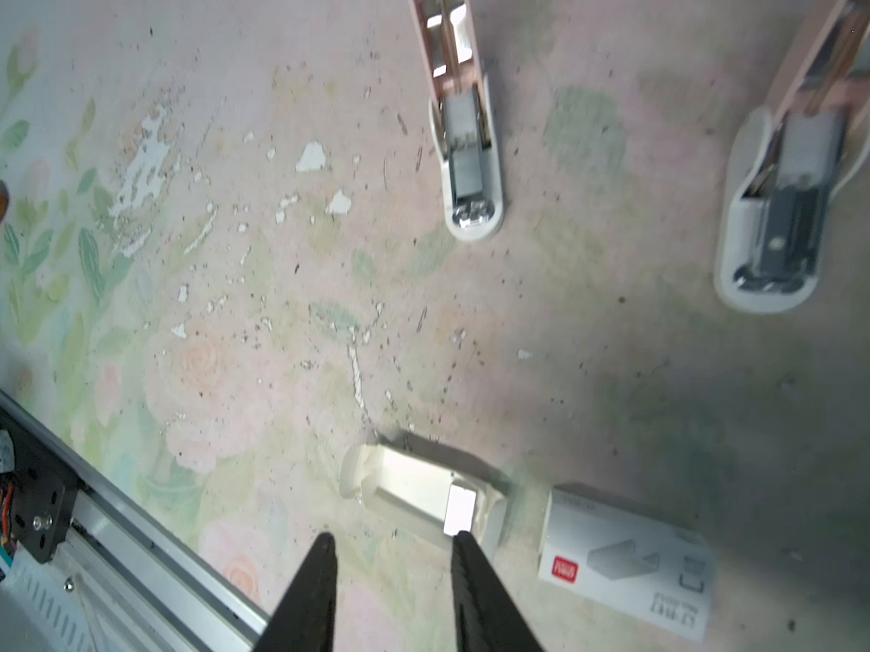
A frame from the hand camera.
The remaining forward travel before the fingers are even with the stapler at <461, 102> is 13 centimeters.
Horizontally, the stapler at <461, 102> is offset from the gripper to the right.
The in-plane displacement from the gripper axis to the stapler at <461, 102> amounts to 4 centimeters right and 10 centimeters up.
